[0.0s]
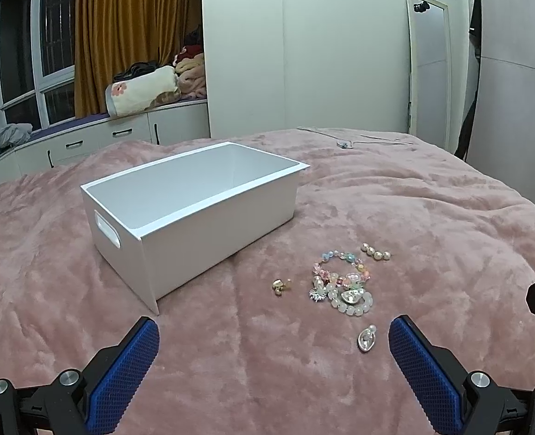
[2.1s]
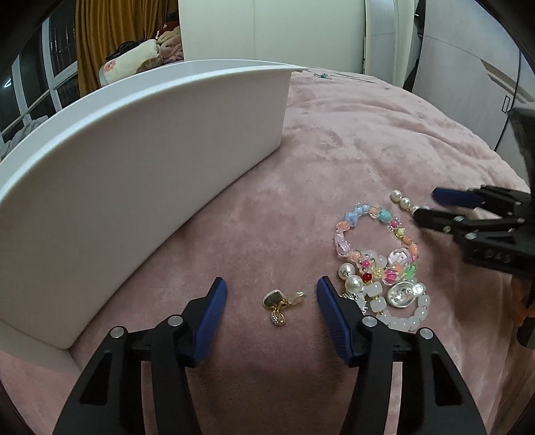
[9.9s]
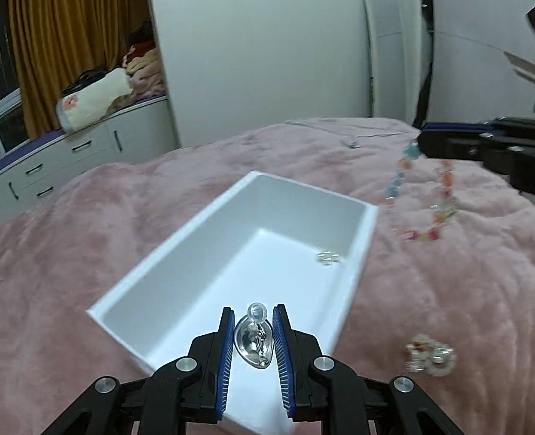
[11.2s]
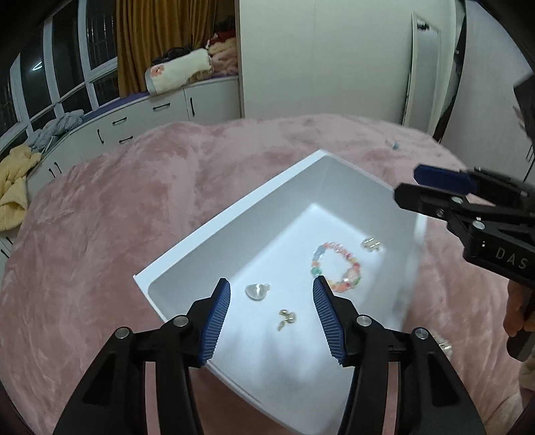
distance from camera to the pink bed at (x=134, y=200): 0.27 m
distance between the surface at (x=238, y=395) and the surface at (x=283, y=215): 0.23 m
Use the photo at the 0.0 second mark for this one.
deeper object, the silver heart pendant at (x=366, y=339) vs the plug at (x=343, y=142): the plug
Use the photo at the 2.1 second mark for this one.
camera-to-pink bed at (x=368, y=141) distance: 0.23 m
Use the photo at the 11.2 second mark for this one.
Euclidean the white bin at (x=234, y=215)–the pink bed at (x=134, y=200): 0.21 m
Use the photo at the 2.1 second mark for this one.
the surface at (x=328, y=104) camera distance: 0.30 m
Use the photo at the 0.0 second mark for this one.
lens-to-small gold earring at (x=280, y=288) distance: 0.33 m
